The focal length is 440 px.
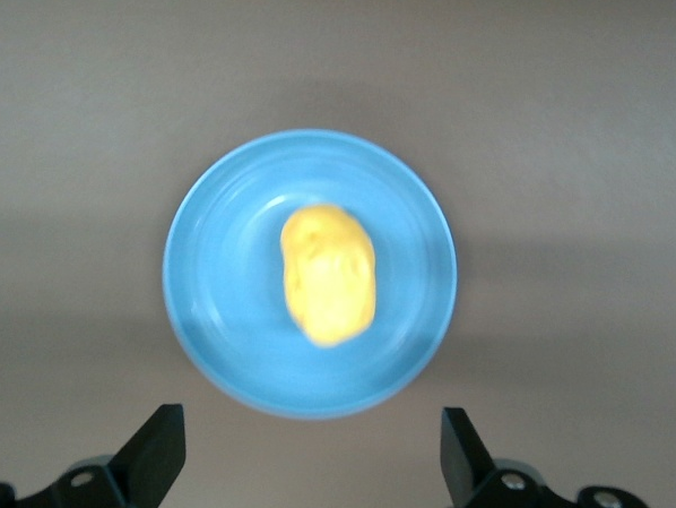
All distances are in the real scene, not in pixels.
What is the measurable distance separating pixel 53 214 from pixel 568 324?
1.261 ft

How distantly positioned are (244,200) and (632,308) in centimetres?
29.7

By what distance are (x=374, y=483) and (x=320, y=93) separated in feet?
0.98

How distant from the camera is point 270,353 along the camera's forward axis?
32.0 centimetres

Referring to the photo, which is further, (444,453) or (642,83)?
(642,83)

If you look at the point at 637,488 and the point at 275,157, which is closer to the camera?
the point at 275,157

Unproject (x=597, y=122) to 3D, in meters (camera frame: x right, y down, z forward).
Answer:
(0.182, -0.092, 0.303)

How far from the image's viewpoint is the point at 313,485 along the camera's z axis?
345 millimetres

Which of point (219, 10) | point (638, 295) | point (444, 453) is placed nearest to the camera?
point (444, 453)

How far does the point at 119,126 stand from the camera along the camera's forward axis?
11.93 inches

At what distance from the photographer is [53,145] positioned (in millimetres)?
305

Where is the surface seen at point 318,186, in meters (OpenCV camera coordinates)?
(-0.013, -0.046, 0.300)

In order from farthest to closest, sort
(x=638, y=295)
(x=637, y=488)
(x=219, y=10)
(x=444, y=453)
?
1. (x=637, y=488)
2. (x=638, y=295)
3. (x=219, y=10)
4. (x=444, y=453)

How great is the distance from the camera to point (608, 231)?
31.4 centimetres

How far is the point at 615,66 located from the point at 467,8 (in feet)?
0.36

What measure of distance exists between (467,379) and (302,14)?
0.941 ft

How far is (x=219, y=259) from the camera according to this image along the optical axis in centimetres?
30.7

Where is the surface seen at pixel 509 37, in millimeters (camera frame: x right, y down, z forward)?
(117, -147, 294)

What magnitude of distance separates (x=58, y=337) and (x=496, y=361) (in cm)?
33.0

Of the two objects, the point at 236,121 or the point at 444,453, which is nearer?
the point at 444,453

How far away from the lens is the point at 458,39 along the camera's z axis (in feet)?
0.97

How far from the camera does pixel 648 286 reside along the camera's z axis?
0.32m

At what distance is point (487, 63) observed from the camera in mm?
297
